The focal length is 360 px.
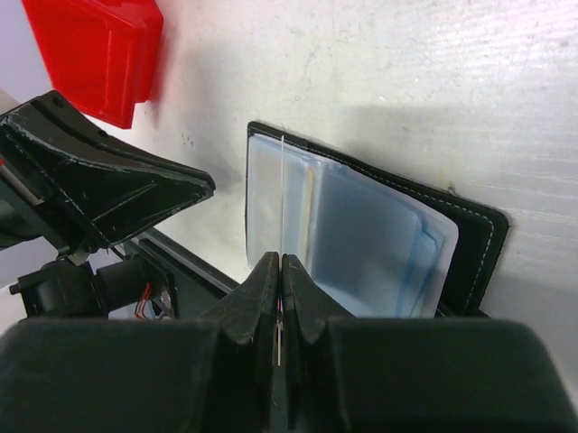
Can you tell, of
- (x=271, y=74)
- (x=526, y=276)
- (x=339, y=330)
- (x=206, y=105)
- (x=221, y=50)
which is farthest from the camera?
(x=206, y=105)

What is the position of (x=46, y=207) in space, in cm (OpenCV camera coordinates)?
(-15.4, -0.5, 22.6)

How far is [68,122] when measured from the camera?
0.227 m

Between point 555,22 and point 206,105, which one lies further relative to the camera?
point 206,105

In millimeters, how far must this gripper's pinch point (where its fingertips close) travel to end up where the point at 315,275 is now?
54

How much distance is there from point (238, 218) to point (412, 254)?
158 mm

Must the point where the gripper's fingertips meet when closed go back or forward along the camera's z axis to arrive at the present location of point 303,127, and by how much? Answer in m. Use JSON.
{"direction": "forward", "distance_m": 0.040}

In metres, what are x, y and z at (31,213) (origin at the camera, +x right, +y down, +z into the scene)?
(-0.156, -0.001, 0.215)

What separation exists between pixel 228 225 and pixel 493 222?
20.5 cm

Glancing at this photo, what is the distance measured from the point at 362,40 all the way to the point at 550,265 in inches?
4.31

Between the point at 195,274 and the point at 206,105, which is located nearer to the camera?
the point at 206,105

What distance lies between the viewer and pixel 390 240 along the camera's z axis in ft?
0.483

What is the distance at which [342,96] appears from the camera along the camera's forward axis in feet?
0.535

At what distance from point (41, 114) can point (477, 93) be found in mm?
234

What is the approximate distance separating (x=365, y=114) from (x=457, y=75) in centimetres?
4.2

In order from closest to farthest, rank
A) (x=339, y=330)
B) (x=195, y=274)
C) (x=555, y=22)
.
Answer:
(x=339, y=330)
(x=555, y=22)
(x=195, y=274)

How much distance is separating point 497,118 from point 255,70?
0.141 meters

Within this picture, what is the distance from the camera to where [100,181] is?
231 millimetres

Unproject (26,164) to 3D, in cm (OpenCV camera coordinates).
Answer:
(-15.3, -3.0, 20.6)

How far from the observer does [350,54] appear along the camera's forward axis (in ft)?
0.505

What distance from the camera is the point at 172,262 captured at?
0.425 meters

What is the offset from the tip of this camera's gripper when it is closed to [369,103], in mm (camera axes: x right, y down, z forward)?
(38, -67, 3)

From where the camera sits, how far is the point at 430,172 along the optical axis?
13.8cm

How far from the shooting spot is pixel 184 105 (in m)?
0.300

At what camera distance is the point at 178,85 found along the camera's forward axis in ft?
0.989

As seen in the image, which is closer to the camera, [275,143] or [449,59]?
[449,59]

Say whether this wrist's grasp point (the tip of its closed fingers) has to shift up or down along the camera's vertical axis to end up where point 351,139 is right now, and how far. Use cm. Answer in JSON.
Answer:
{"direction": "up", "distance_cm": 5.4}
